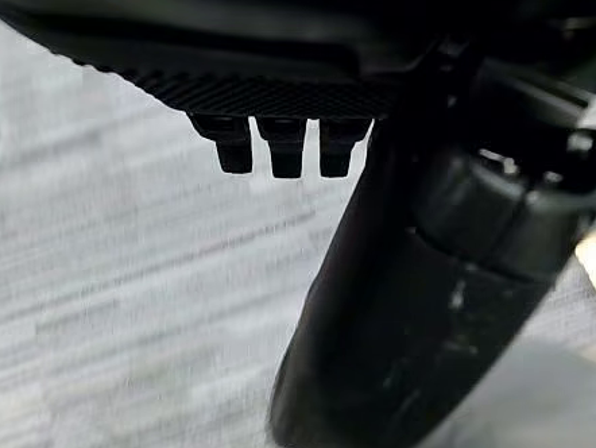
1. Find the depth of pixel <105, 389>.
About 62.7 centimetres
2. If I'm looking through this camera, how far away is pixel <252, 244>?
About 66.6 centimetres
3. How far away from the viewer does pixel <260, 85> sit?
About 7.1 centimetres
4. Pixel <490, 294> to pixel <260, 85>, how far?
About 5.0 centimetres
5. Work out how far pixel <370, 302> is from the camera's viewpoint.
About 6.9 centimetres
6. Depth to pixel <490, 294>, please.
About 6.0 centimetres
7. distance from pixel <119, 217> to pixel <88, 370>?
About 24.6 centimetres
